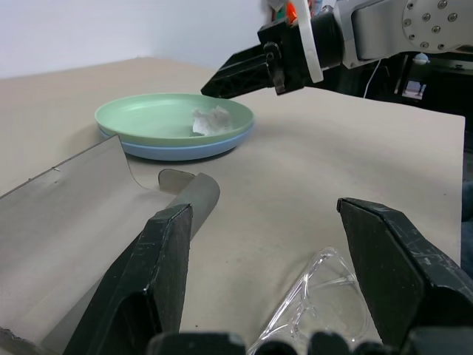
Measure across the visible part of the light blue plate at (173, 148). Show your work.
True size ~ 12.2 cm
Endpoints: (131, 154), (244, 139)
Size in the image = sqrt((244 - 131)**2 + (154 - 139)**2) = 114 px
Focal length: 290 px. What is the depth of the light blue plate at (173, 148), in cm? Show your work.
Depth = focal length * true size / size in the image = 290 * 12.2 / 114 = 31.0 cm
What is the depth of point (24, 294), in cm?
16.3
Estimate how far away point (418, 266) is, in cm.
6.2
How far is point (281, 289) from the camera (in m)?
0.18
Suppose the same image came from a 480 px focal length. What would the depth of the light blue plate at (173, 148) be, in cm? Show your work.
Depth = focal length * true size / size in the image = 480 * 12.2 / 114 = 51.4 cm
